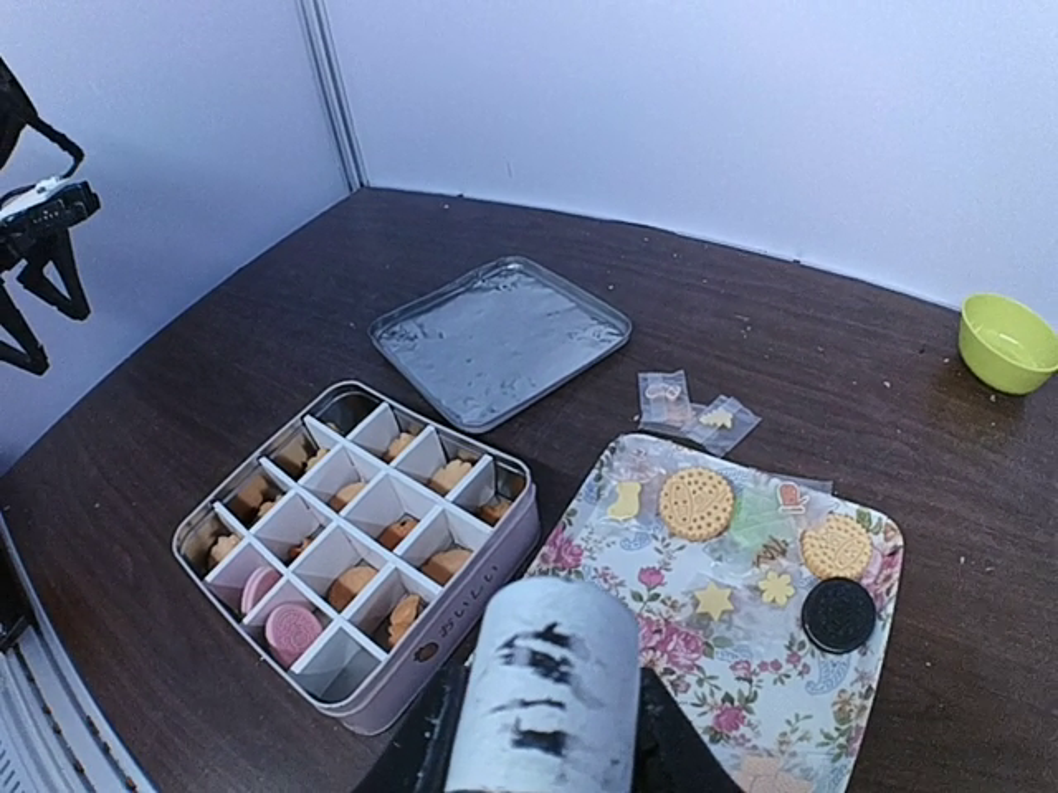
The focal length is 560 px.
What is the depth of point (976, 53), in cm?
33.8
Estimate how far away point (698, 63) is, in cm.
50.0
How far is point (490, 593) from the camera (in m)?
0.32
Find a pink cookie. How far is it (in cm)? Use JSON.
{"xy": [262, 579], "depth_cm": 29.4}
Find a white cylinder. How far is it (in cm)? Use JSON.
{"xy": [552, 689], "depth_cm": 6.7}
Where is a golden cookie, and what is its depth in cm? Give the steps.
Pixel: (696, 503)
Edge pixels: (660, 504), (733, 504)
Apparent span = 733 − 660 = 73 px
Actual span ≈ 4.6 cm
Depth = focal length × actual span ÷ apparent span = 560 × 4.6 ÷ 73 = 35.3 cm
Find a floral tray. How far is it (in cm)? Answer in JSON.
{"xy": [781, 709], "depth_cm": 25.0}
